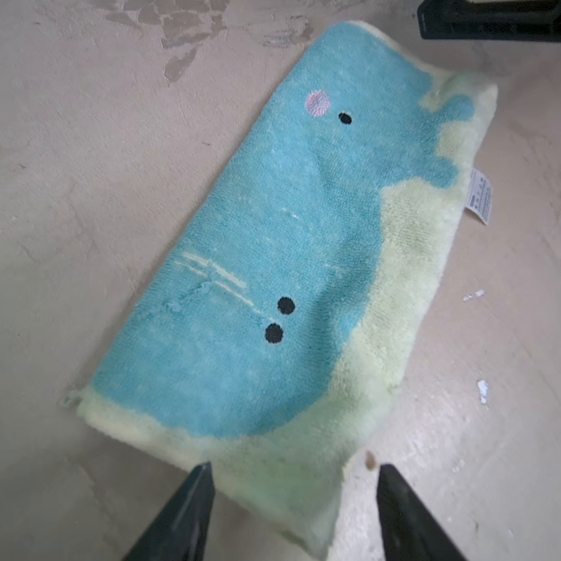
<question>the blue rabbit towel @ [249, 375] less than 1 inch from the end effector fingertips</question>
<answer>No.</answer>
